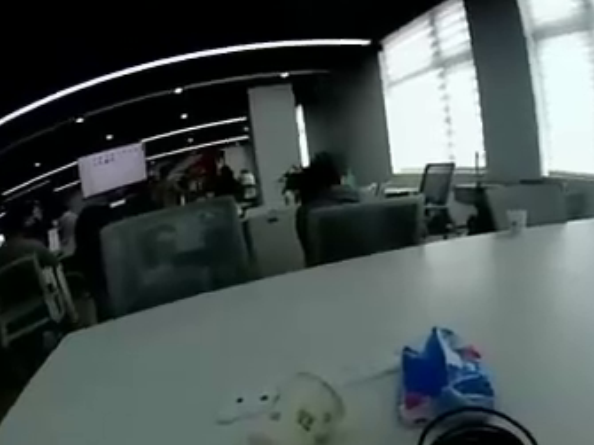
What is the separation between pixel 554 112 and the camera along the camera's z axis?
242.3 cm

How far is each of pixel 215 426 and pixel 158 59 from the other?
471.6cm

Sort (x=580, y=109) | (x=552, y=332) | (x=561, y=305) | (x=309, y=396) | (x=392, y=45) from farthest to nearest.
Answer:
(x=392, y=45) > (x=580, y=109) > (x=561, y=305) > (x=552, y=332) > (x=309, y=396)

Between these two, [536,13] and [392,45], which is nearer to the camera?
[536,13]

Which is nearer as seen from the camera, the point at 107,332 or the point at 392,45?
the point at 107,332

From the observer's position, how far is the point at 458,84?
12.021ft

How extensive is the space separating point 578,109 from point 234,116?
218.90 inches

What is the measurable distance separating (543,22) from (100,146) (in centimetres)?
621.4

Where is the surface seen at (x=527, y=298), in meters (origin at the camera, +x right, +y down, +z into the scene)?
(0.419, 0.124, 0.587)

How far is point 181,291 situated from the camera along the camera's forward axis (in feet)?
3.668

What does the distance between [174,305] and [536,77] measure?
311.2cm

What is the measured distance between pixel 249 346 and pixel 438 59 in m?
4.284

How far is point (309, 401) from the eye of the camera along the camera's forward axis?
0.321 m

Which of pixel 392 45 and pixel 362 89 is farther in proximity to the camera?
pixel 362 89

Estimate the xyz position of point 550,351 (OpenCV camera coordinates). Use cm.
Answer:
(33.9, 16.1, 40.0)

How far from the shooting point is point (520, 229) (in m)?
1.147

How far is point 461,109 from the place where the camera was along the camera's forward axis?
3.685 metres

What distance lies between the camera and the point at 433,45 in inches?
156.48

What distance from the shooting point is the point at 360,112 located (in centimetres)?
584.0

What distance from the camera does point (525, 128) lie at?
275.2cm

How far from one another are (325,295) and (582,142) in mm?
2562

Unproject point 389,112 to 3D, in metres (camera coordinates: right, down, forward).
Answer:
(1.222, -1.613, 5.140)

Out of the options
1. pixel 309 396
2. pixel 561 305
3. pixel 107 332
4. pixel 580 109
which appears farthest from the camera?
pixel 580 109
